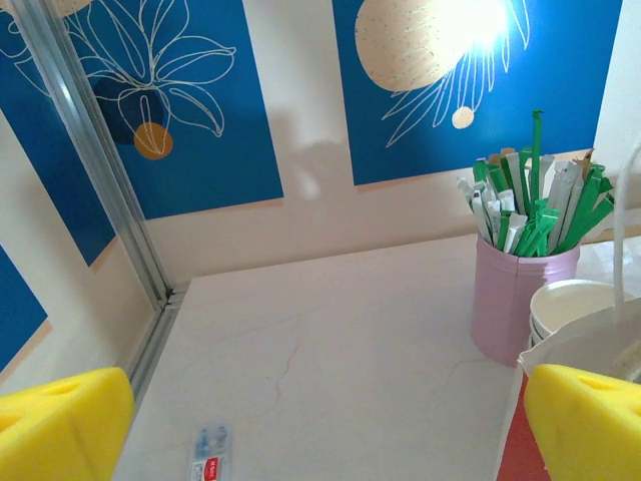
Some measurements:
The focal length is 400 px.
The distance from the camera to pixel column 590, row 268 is 549 millimeters.
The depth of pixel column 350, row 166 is 667 millimeters.
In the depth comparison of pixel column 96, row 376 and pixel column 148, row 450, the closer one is pixel column 96, row 376.
